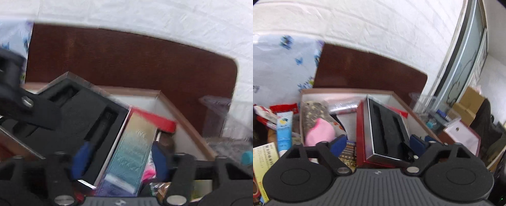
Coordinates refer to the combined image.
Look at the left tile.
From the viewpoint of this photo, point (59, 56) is 34 centimeters away.
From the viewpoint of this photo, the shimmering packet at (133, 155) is 19 centimeters away.
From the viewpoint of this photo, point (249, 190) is 5 centimeters away.
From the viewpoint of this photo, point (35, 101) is 9 centimeters away.
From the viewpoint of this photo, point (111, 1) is 36 centimeters away.
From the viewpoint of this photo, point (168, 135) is 29 centimeters away.
